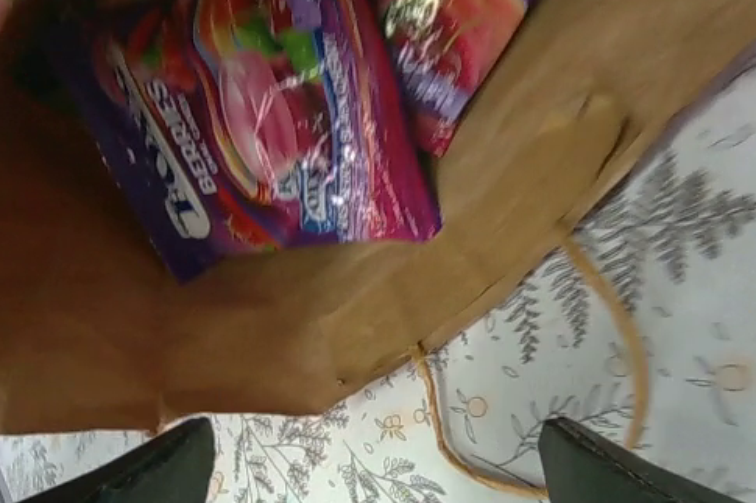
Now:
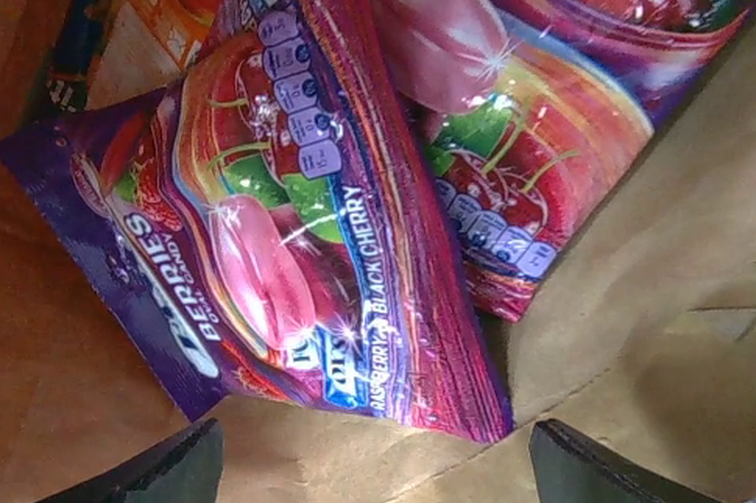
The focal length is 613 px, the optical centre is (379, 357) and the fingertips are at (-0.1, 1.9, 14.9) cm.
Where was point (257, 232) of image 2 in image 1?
[258, 80]
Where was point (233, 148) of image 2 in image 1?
[242, 11]
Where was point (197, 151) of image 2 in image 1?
[214, 16]
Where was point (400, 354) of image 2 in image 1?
[360, 174]
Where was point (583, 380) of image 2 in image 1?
[488, 181]
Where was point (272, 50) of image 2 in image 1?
out of view
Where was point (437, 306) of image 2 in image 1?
[387, 129]
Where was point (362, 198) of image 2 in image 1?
[336, 45]
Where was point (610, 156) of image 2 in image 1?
[499, 26]
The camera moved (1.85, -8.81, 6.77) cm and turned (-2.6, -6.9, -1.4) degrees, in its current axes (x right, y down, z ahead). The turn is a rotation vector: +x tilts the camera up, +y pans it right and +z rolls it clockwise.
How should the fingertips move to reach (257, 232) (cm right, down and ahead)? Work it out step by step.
In image 1: (258, 80)
Lens distortion: small
With the camera's turn undone = (258, 80) rotated by (2.6, 6.9, 1.4) degrees = (339, 48)
Disparity in y = 48 - 232 = -184 px
Pixels from centre = 48 - 357 = -309 px
Depth = (focal length · move down - pixels from centre · move ahead) / disparity = (613 · (-8.81) - (-309) · 6.77) / (-184) = (-5400.53 - (-2091.93)) / (-184) = -3308.6 / (-184) = 18.0 cm
Right of the camera = (x - centre x) · depth / focal length = (257 - 379) · 18.0 / 613 = -3.6 cm
Down from the camera = (y - centre y) · depth / focal length = (232 - 357) · 18.0 / 613 = -3.7 cm
Offset = (right, down, depth) - fingertips = (-3.6, -3.7, 18.0) - (-0.1, 1.9, 14.9) = (-3.5, -5.6, 3.1) cm
Would closing now pinch that exact spot? no
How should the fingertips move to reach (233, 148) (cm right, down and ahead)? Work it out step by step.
In image 1: (242, 11)
Lens distortion: small
With the camera's turn undone = (242, 11) rotated by (2.6, 6.9, 1.4) degrees = (324, -22)
Disparity in y = -22 - 148 = -170 px
Pixels from centre = -22 - 357 = -379 px
Depth = (focal length · move down - pixels from centre · move ahead) / disparity = (613 · (-8.81) - (-379) · 6.77) / (-170) = (-5400.53 - (-2565.83)) / (-170) = -2834.7 / (-170) = 16.7 cm
Right of the camera = (x - centre x) · depth / focal length = (233 - 379) · 16.7 / 613 = -4.0 cm
Down from the camera = (y - centre y) · depth / focal length = (148 - 357) · 16.7 / 613 = -5.7 cm
Offset = (right, down, depth) - fingertips = (-4.0, -5.7, 16.7) - (-0.1, 1.9, 14.9) = (-3.9, -7.6, 1.8) cm
Would closing now pinch that exact spot? no
